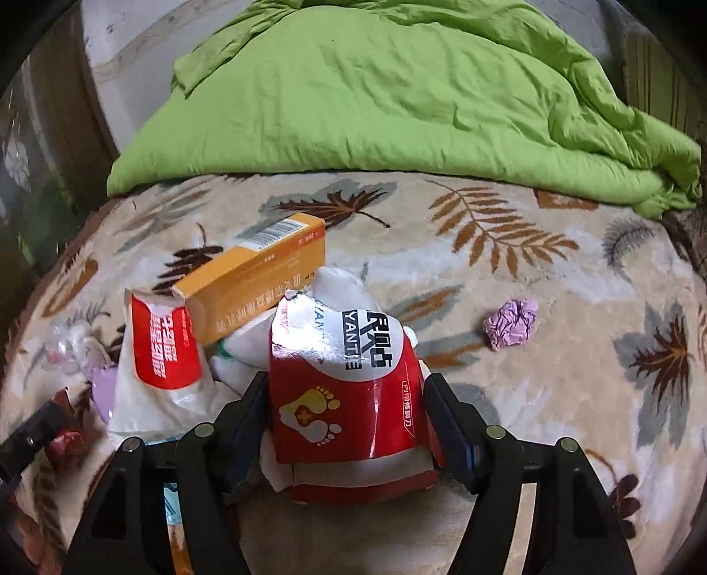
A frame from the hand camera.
From where this photo was taken, how far away is the green quilt at <376, 97>? Roughly is fine.
=> ~0.31 m
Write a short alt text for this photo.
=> A black gripper reaches over packages and crumpled wrappers on a leaf-patterned bed cover.
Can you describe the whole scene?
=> A black gripper reaches in from the bottom of the view over a bed cover printed with brown and grey leaves. A red and white package, an orange box and other packaging are piled in front of it, with a small crumpled purple item off to the right. A bright green quilt is bunched up at the back.
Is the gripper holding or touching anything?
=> The gripper's black jaws are on either side of a red and white package with a yellow footprint design, and appear to be gripping it.
